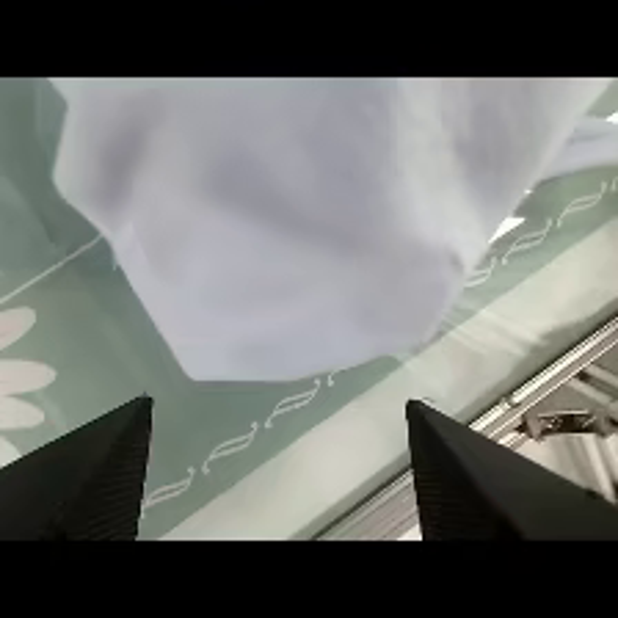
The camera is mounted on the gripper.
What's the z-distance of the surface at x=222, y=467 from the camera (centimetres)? It's roughly 30.6 centimetres from the lens.
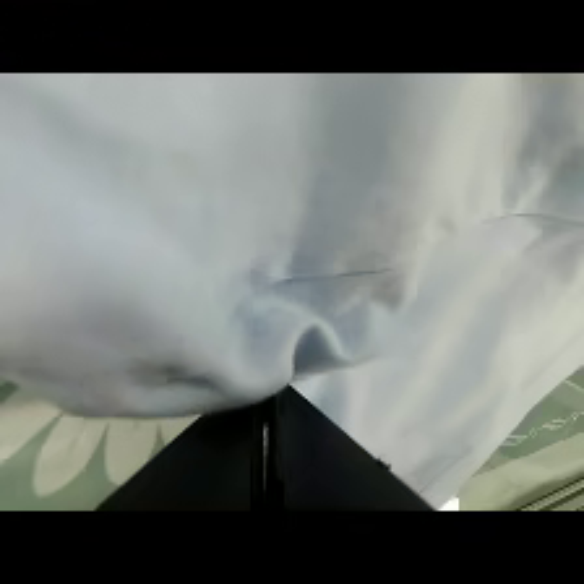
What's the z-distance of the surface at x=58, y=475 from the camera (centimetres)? It's roughly 16.2 centimetres from the lens.
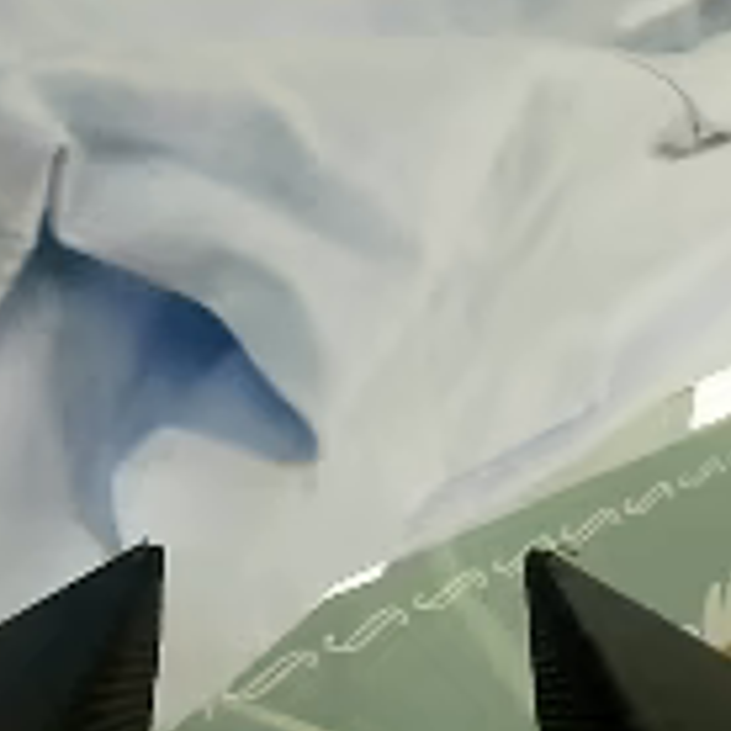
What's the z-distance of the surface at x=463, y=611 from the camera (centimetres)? It's roughly 38.1 centimetres from the lens.
